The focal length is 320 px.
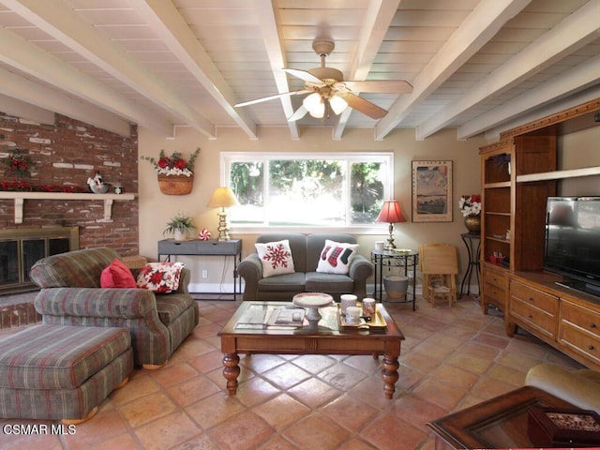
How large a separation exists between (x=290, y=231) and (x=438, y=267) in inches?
82.2

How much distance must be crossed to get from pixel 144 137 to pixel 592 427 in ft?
16.6

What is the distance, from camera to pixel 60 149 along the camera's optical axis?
12.8 feet

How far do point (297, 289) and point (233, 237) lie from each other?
151 cm

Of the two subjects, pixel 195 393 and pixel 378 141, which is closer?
pixel 195 393

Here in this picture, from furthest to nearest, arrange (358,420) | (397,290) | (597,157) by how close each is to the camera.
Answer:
(397,290) > (597,157) > (358,420)

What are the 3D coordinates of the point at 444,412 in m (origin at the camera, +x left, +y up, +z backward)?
(-0.89, -1.15, -1.96)

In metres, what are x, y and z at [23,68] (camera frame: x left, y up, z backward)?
(1.93, 1.09, -2.24)

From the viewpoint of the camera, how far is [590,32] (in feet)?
5.82

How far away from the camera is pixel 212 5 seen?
183 centimetres

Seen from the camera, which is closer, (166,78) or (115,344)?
(115,344)

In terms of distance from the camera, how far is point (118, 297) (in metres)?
2.32

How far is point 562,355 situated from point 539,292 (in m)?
0.56

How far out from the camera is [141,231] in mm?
4621

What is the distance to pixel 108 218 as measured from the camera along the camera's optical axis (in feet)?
14.2

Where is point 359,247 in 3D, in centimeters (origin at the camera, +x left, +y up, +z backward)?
(-86, -33, -462)

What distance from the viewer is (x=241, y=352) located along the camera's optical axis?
6.97 ft

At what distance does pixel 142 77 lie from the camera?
260 cm

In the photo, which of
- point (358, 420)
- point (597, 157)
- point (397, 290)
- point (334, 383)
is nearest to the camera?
point (358, 420)

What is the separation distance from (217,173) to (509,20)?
368 cm

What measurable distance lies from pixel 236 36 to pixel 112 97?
67.7 inches

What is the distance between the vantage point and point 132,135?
4.49 meters
